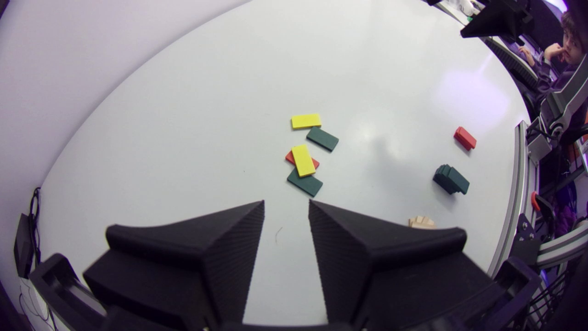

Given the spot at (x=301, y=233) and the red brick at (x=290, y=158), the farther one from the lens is the red brick at (x=290, y=158).
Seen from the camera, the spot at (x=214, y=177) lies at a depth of 27.6cm.
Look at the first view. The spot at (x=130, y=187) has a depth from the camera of 27.6cm.
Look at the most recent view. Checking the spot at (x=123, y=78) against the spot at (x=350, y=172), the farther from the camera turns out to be the spot at (x=123, y=78).
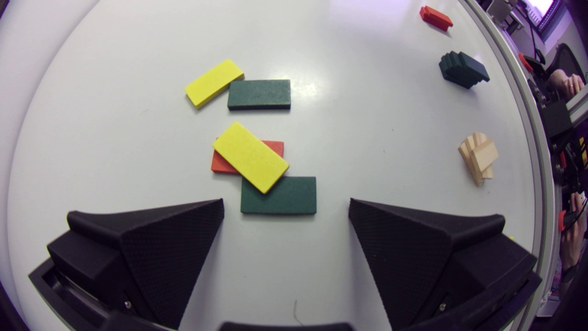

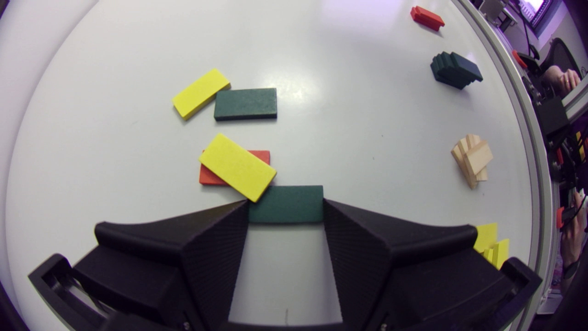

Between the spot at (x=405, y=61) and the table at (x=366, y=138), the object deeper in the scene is the spot at (x=405, y=61).
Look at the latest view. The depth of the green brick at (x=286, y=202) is 12.4cm.
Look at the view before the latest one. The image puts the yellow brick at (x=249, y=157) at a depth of 11.3cm.
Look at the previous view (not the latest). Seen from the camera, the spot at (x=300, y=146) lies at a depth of 12.8cm.
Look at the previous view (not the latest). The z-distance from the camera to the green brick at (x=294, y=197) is 11.3cm.
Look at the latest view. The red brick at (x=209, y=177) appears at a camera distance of 11.5cm.
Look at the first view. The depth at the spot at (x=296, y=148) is 27.5cm.
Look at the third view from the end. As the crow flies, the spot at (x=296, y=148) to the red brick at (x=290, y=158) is 1.6cm.
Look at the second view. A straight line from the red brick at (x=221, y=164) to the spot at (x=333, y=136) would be 7.1cm long.
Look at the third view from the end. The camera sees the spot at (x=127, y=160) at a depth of 30.2cm.
